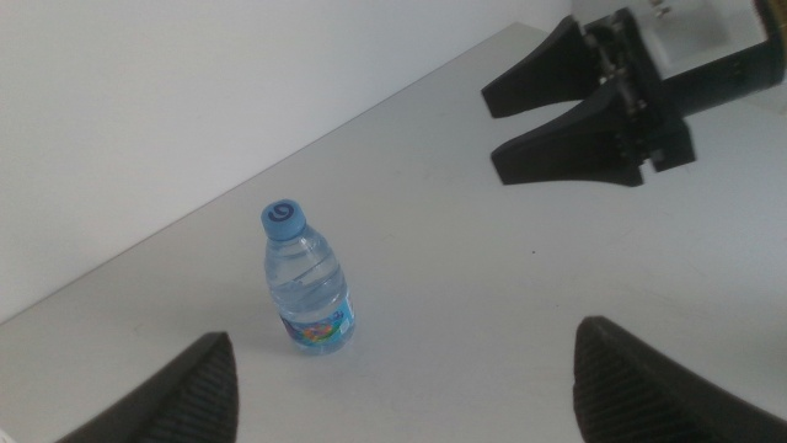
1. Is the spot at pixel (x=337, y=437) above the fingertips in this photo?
No.
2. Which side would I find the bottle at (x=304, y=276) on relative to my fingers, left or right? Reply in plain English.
With respect to the fingers, the bottle at (x=304, y=276) is located on the left.
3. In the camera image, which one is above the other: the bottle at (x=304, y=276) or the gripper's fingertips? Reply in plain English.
The bottle at (x=304, y=276) appears above the gripper's fingertips in the camera image.
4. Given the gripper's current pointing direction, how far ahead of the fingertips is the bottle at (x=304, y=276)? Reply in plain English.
Counting only the direction the gripper points, the bottle at (x=304, y=276) is ahead of the jaw tips by 30.4 centimetres.
